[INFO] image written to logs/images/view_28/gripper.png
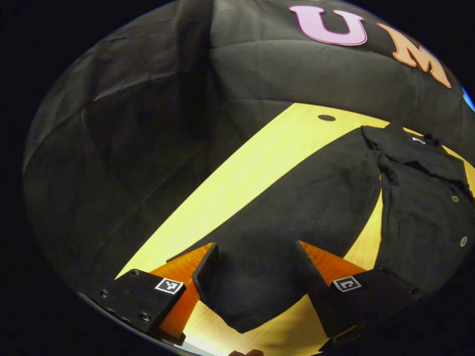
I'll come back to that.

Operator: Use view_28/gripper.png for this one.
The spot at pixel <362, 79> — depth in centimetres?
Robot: Around 30.2cm.
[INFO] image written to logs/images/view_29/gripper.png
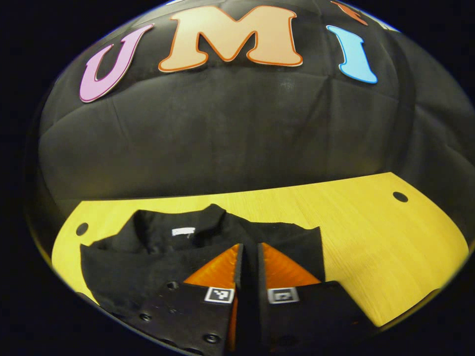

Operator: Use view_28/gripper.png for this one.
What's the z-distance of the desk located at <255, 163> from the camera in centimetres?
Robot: Around 25.2cm.
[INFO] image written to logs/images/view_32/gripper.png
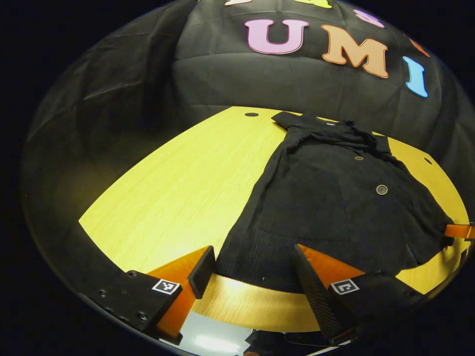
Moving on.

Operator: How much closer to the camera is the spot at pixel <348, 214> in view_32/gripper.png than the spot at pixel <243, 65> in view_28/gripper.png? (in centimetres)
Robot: 34.3cm.
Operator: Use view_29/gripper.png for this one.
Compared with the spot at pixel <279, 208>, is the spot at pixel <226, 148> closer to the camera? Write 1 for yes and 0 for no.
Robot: 0
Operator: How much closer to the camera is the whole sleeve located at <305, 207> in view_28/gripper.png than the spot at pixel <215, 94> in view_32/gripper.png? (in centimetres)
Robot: 51.5cm.
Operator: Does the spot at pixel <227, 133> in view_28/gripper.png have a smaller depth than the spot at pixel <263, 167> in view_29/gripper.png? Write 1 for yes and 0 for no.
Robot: 0
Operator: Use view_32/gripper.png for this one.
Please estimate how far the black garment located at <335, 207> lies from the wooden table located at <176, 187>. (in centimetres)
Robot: Around 23.4cm.
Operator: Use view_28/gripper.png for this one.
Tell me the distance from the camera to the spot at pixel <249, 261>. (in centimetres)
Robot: Around 13.3cm.
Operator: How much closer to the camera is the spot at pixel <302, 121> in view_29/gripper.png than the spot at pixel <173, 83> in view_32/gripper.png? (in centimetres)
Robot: 35.4cm.
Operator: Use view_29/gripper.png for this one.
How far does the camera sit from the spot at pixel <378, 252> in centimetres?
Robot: Around 15.0cm.
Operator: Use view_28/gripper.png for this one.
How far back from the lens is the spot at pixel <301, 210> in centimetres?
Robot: Around 16.7cm.
